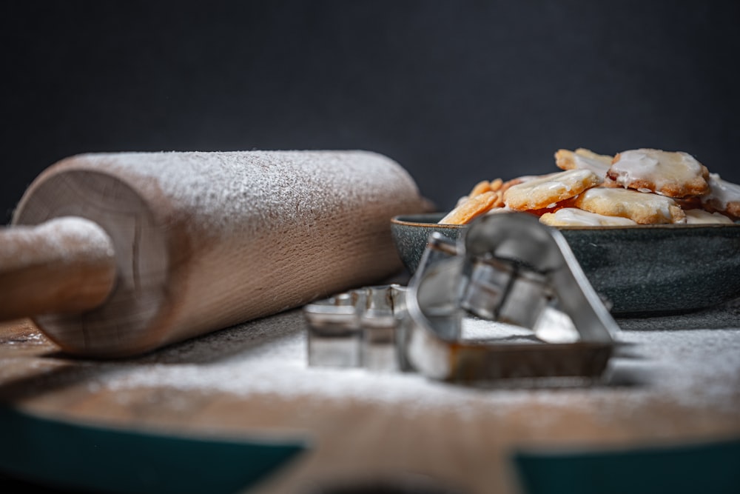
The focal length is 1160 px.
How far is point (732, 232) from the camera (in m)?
0.479
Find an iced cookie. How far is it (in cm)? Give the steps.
Position in the image: (631, 205)
Opposite edges: (576, 198), (684, 214)
Apparent size = sqrt((684 - 576)^2 + (214 - 198)^2) = 109 px
Physical size ≈ 4.6 cm
Distance from the camera = focal length * physical size / apparent size = 1160 * 4.6 / 109 = 49.0 cm
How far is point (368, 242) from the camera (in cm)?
58.3
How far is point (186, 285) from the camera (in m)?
0.431
